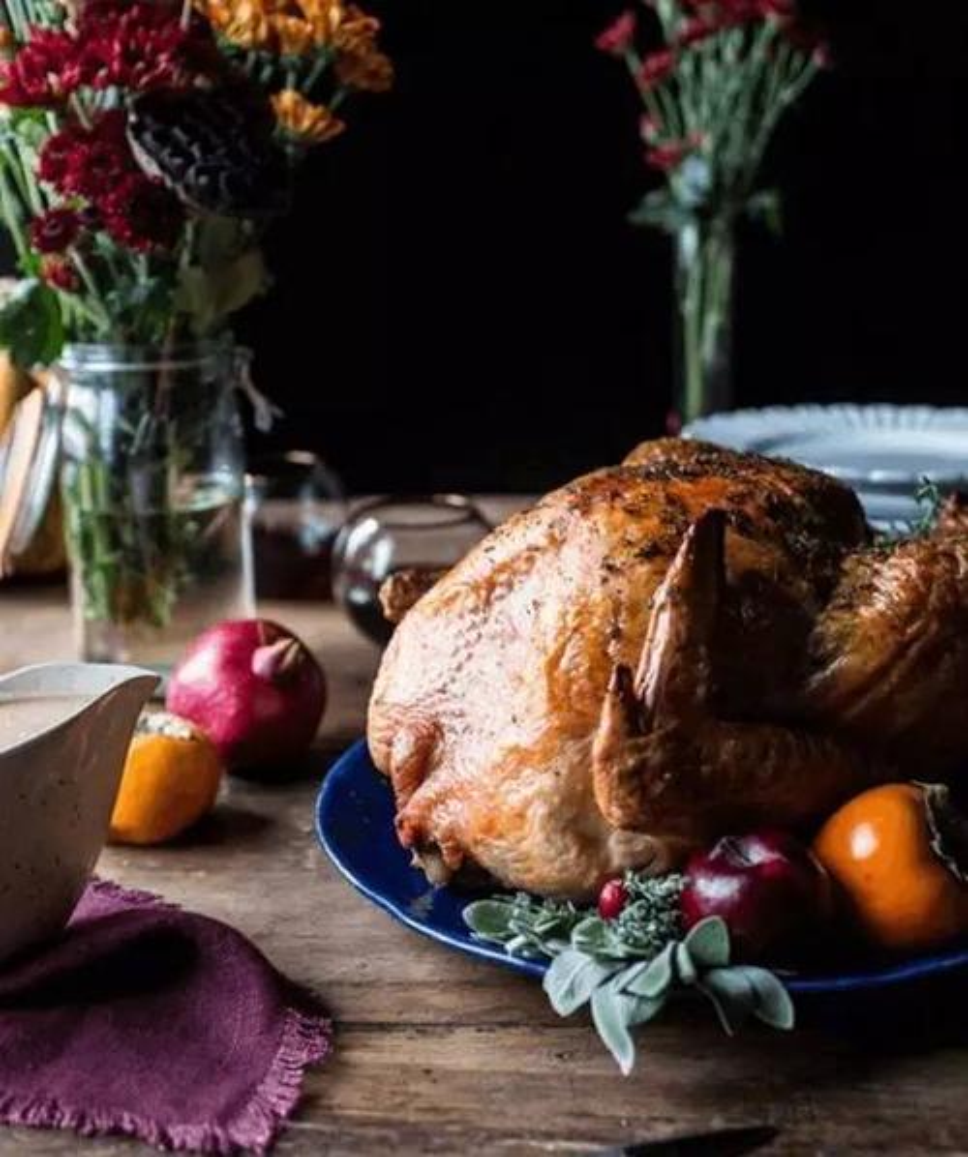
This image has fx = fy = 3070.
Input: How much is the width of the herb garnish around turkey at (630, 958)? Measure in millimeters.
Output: 78 mm
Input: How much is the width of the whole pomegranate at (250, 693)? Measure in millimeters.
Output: 86 mm
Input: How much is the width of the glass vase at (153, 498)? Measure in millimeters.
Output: 105 mm
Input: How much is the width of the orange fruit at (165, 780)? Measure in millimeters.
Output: 66 mm
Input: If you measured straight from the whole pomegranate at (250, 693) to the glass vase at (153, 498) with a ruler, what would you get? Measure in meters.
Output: 0.181 m
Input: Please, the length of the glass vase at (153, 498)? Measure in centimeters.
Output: 18.7 cm
